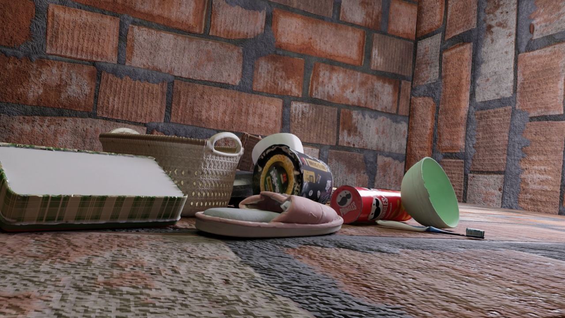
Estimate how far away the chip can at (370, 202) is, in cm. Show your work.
Opposite edges: (330, 204), (401, 201)
Physical size parallel to the image plane ≈ 14.7 cm
Size in the image = √((401 − 330)² + (204 − 201)²) = 71 px
Focal length ≈ 410 px
Depth = focal length × physical size ÷ size in the image = 410 × 14.7 ÷ 71 = 84.9 cm
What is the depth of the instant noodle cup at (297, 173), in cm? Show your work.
Opposite edges: (254, 167), (333, 178)
Physical size parallel to the image plane ≈ 15.5 cm
Size in the image = √((333 − 254)² + (178 − 167)²) = 80 px
Depth = focal length × physical size ÷ size in the image = 410 × 15.5 ÷ 80 = 79.4 cm
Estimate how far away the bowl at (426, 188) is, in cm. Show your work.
Opposite edges: (429, 157), (429, 226)
Physical size parallel to the image plane ≈ 14.2 cm
Size in the image = 226 − 157 = 69 px
Depth = focal length × physical size ÷ size in the image = 410 × 14.2 ÷ 69 = 84.4 cm
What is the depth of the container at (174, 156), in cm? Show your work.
Opposite edges: (102, 150), (243, 151)
Physical size parallel to the image plane ≈ 25.1 cm
Size in the image = √((243 − 102)² + (151 − 150)²) = 141 px
Depth = focal length × physical size ÷ size in the image = 410 × 25.1 ÷ 141 = 73.0 cm
